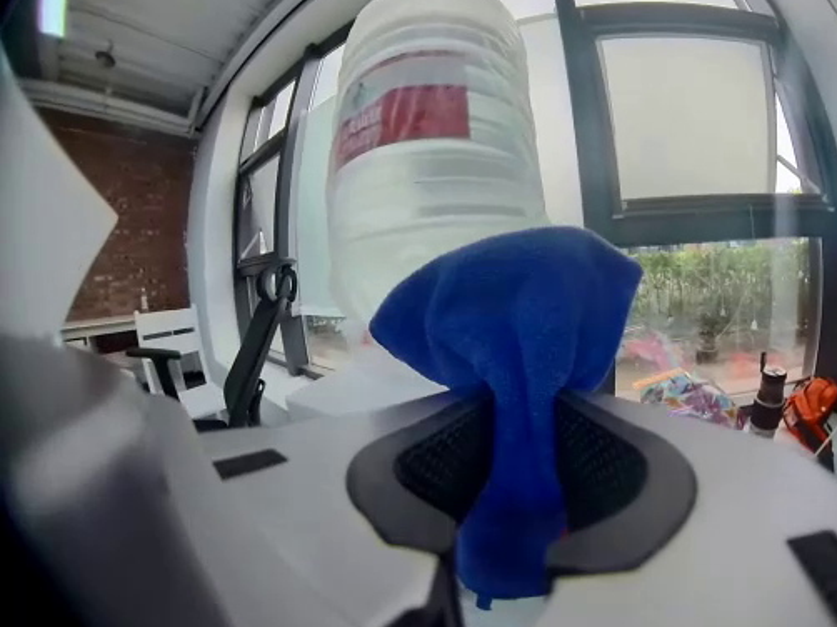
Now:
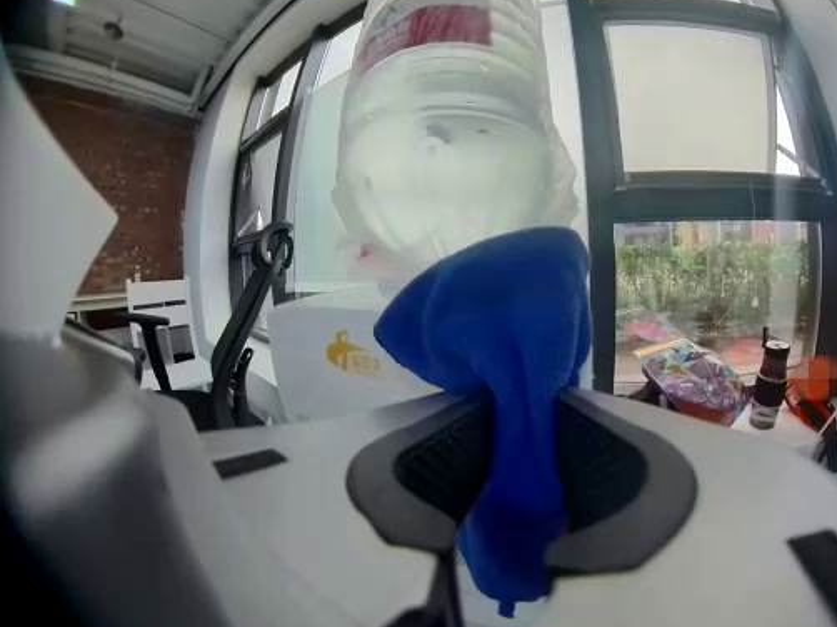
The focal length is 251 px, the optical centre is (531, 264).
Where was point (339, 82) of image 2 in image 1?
[331, 105]
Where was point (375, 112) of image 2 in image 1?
[358, 218]
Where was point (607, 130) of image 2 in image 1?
[603, 156]
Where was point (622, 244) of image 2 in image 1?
hidden
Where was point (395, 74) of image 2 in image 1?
[372, 176]
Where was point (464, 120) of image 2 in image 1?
[447, 234]
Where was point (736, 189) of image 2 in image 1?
[735, 211]
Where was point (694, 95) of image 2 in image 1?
[692, 111]
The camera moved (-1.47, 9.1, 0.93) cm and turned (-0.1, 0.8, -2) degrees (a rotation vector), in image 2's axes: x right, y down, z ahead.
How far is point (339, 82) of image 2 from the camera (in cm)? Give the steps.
Match in image 1: (331, 105)
Lens distortion: too large to triangulate
Estimated depth ≈ 106.4 cm
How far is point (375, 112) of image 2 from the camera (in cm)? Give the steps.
Match in image 1: (358, 218)
Lens distortion: too large to triangulate
Estimated depth ≈ 18.7 cm
